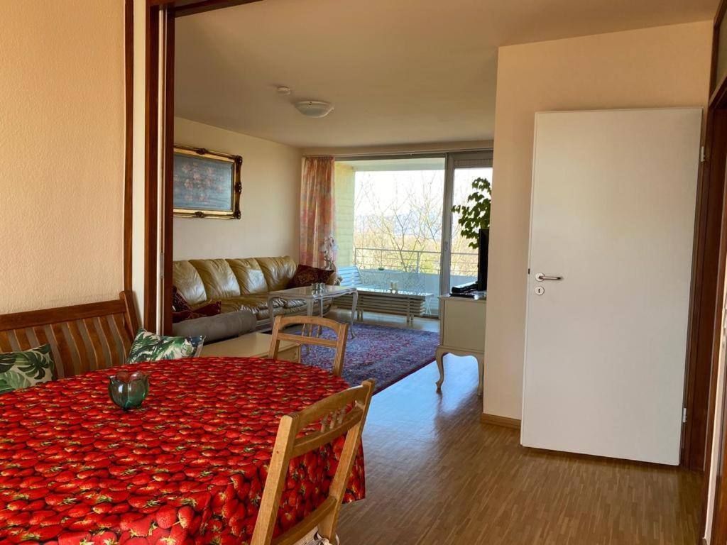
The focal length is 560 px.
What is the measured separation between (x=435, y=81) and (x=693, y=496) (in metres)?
3.20

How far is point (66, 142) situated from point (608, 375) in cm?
305

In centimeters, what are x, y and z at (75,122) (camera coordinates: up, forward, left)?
(72, 269, 138)

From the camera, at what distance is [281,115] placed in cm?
580

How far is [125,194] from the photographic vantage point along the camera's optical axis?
296 cm

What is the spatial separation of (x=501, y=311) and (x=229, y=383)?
2.18m

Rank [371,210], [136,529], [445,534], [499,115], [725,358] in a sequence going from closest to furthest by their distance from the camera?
1. [136,529]
2. [725,358]
3. [445,534]
4. [499,115]
5. [371,210]

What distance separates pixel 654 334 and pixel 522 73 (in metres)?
1.72

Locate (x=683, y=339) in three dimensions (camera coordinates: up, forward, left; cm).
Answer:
(-36, 299, -171)

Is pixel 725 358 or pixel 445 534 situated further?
pixel 445 534

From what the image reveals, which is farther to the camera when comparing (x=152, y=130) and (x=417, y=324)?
(x=417, y=324)

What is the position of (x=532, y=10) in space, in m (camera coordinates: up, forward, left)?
(1.36, 2.91, -0.88)

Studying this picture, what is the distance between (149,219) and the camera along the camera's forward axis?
2.98 metres

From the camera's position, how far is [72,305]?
2717mm

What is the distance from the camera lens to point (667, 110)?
2.94 meters

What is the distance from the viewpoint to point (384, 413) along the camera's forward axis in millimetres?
3893

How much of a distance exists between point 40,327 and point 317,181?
5.95 m

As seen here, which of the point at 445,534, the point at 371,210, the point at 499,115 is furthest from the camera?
the point at 371,210

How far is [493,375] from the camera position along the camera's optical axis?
3.64 m

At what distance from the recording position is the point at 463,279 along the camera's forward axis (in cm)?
784

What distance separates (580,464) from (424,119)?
3818mm

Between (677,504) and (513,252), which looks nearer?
(677,504)

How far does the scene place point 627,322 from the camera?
10.1ft
